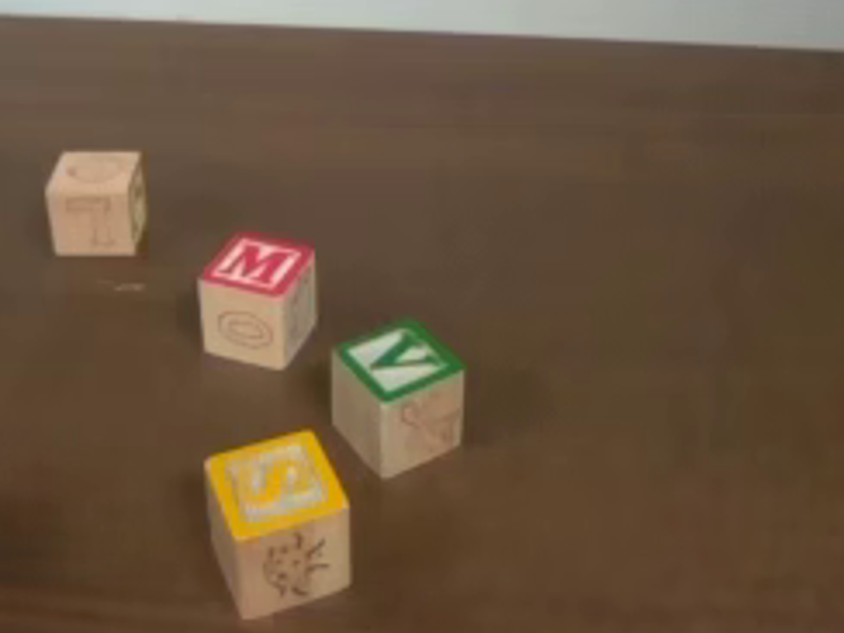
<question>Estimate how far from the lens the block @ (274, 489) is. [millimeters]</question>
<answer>About 287 millimeters from the camera.</answer>
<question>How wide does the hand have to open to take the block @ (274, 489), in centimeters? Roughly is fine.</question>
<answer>Best guess: 3 centimeters.</answer>
